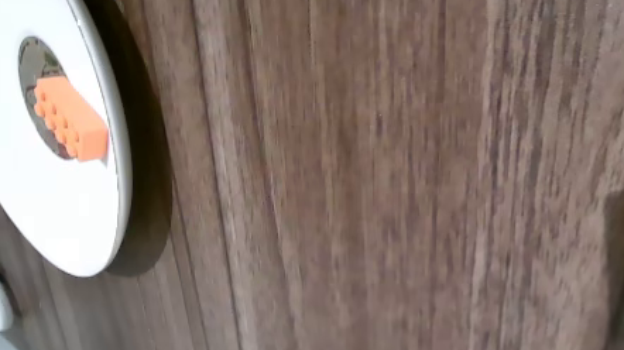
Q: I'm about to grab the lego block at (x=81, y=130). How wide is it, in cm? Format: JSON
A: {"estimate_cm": 1.9}
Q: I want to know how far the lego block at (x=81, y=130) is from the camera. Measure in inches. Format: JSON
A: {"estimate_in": 8.0}
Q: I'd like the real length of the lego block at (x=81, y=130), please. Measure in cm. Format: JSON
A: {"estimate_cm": 4.4}
